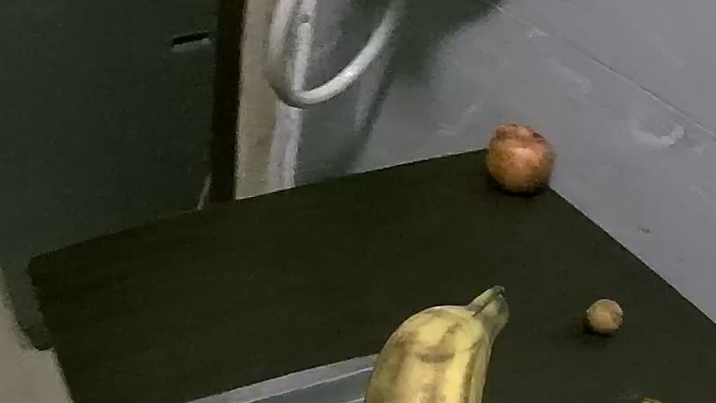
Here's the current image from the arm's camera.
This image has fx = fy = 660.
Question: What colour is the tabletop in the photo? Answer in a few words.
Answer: Black or very dark

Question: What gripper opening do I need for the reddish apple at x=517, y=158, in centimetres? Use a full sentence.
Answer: The real width of the reddish apple at x=517, y=158 is roughly 6.5 centimeters.

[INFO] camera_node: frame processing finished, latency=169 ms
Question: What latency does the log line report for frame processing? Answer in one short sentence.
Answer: The log reports a latency of 169 ms.

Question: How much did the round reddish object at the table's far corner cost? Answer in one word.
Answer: Unknown

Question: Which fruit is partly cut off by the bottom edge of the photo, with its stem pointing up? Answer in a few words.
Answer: A banana

